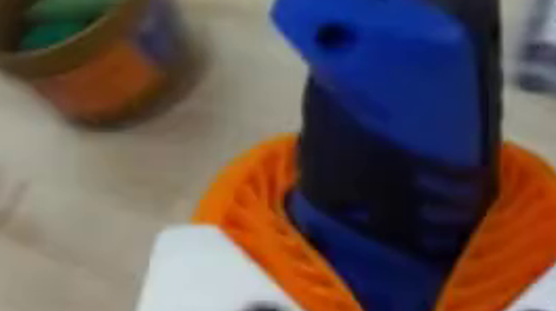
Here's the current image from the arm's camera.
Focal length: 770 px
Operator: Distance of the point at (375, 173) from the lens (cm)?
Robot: 15 centimeters
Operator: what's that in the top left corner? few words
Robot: open round brown and orange container
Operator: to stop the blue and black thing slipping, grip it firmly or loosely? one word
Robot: Firmly
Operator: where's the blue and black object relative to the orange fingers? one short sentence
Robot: It is between the orange fingers.
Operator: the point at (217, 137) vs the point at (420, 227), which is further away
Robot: the point at (217, 137)
